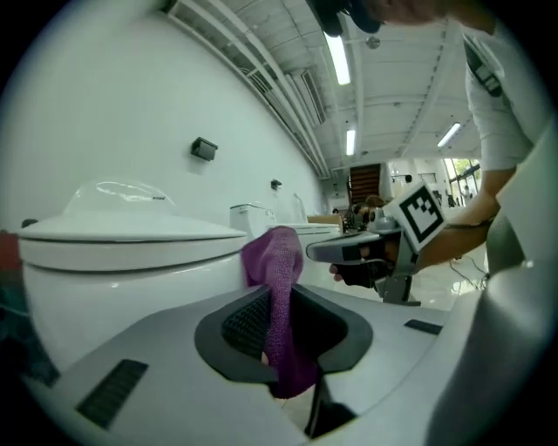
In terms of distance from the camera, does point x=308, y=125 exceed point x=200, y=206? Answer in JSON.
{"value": true}
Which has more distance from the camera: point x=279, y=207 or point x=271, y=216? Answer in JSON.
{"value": "point x=279, y=207"}
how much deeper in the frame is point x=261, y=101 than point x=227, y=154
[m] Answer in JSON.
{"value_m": 0.57}
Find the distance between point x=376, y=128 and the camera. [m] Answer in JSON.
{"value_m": 2.61}
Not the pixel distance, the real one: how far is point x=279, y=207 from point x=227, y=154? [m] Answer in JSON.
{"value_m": 1.08}
